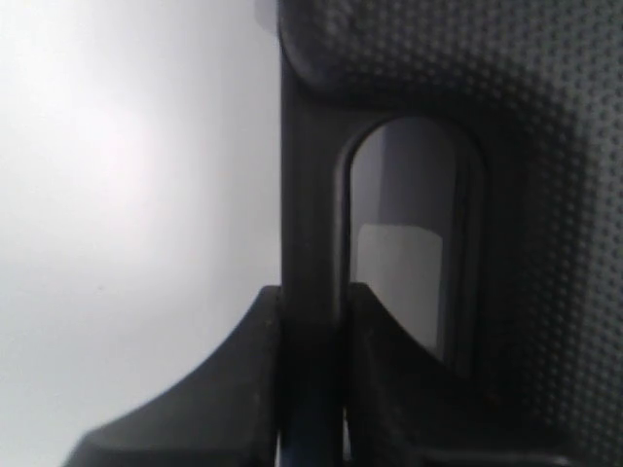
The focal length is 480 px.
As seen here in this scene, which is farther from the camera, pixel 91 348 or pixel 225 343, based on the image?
pixel 91 348

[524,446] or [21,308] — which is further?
[21,308]

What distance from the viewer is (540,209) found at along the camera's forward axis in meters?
0.080

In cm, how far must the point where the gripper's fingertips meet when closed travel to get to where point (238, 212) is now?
4.4

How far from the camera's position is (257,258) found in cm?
14.2

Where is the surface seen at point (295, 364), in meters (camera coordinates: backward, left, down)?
(-0.099, 0.003, 0.031)

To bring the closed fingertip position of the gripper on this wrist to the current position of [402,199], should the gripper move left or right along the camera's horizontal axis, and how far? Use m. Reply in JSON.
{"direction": "right", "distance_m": 0.024}

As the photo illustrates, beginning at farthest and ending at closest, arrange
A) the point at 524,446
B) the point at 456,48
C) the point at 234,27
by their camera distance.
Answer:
1. the point at 234,27
2. the point at 456,48
3. the point at 524,446

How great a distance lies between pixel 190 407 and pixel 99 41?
111 millimetres

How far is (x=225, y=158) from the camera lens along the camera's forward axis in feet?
0.453

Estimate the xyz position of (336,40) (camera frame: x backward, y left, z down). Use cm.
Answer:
(-7.5, -0.4, -2.7)

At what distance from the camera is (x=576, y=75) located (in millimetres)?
73

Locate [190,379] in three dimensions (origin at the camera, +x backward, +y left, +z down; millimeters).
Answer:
(-74, 18, 26)

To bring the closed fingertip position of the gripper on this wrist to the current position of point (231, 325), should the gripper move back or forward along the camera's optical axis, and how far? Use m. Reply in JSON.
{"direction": "forward", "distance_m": 0.027}

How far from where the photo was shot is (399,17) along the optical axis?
7.3 centimetres

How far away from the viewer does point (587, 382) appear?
0.274 ft

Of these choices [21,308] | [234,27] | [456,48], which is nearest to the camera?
[456,48]

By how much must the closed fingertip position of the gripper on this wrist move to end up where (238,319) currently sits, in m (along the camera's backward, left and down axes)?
(-0.026, 0.024, 0.001)

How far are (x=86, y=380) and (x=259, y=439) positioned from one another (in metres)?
0.123

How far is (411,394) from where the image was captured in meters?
0.069

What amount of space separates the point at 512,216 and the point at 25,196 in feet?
0.446

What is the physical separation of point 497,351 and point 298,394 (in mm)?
41

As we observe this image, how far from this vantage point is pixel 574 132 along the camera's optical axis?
0.244 ft

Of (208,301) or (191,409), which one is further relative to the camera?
(208,301)

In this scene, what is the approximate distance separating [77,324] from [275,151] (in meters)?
0.084

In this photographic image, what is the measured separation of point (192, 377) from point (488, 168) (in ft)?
0.200

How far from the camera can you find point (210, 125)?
137 mm
